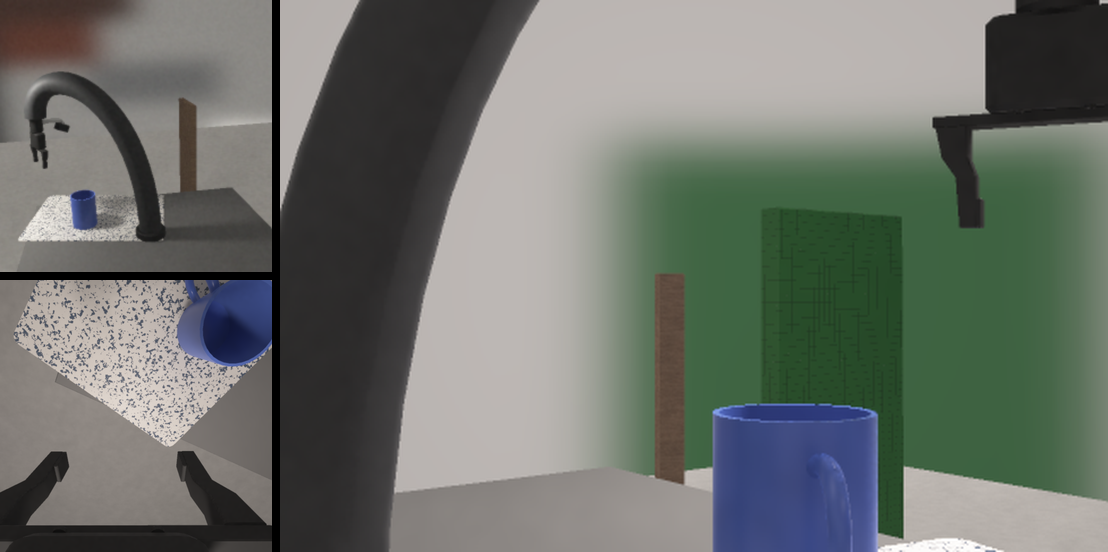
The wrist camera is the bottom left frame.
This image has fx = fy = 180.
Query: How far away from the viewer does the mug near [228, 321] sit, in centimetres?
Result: About 25.3cm.
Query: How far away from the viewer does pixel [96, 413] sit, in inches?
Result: Somewhere near 50.5in.
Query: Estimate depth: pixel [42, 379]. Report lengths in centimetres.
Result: Roughly 118.1cm from the viewpoint.
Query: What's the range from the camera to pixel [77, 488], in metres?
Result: 1.569m or so.
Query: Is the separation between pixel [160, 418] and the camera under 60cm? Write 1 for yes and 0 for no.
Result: 1
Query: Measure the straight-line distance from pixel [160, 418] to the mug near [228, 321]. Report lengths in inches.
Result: That's roughly 6.9in.
